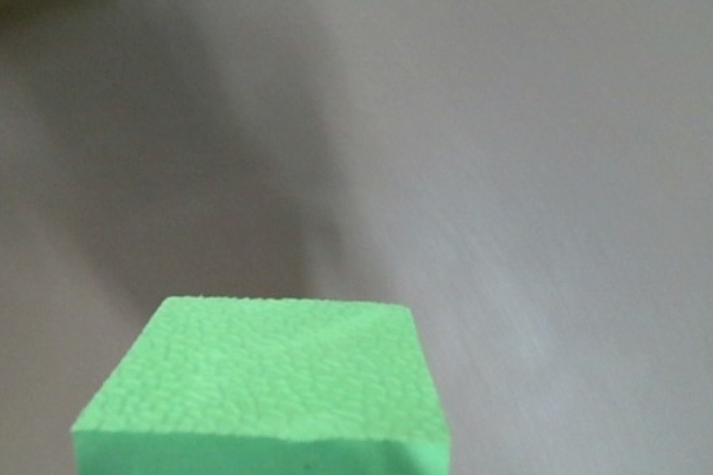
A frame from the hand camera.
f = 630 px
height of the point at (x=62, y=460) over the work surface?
0 centimetres

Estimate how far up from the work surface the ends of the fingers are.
7 centimetres

